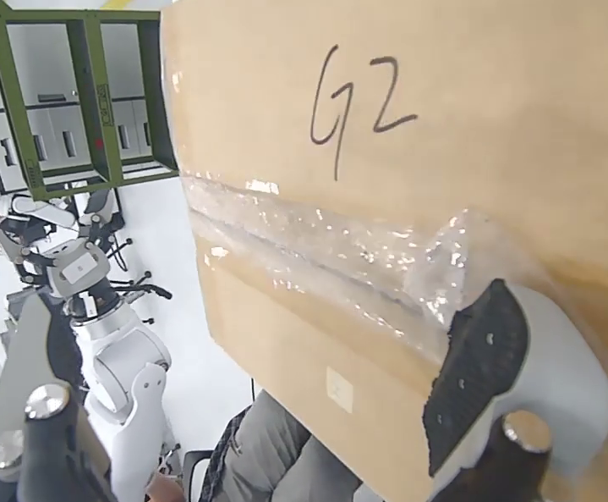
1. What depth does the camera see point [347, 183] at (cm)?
15.6
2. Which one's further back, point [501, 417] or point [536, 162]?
point [536, 162]
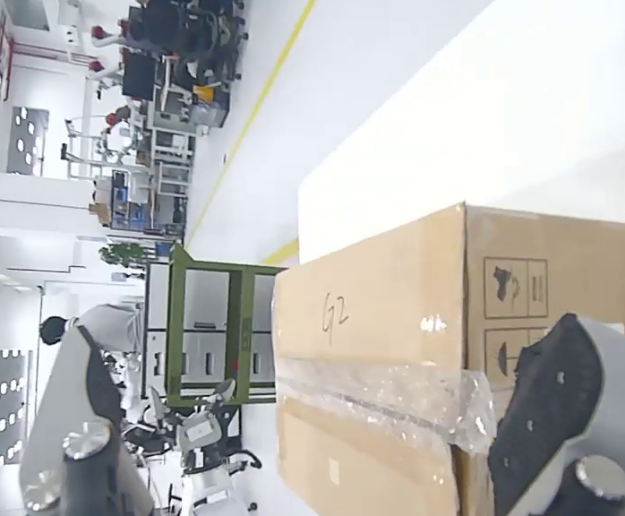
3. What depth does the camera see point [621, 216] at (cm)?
30.3
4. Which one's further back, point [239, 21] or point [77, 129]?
point [77, 129]
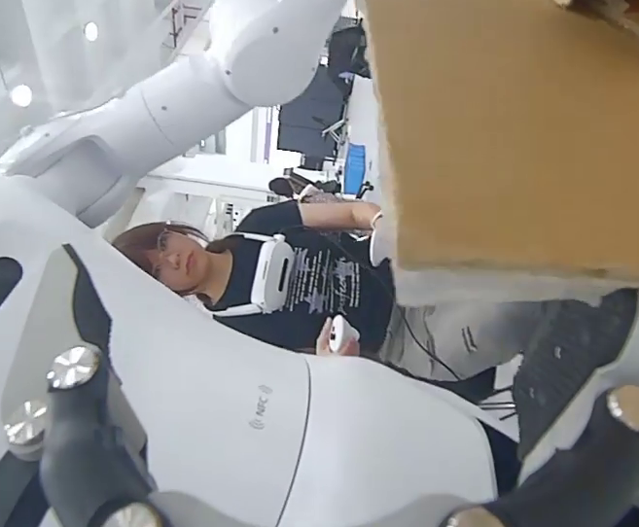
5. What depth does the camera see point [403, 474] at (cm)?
39.7
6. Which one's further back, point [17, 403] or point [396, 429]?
point [396, 429]
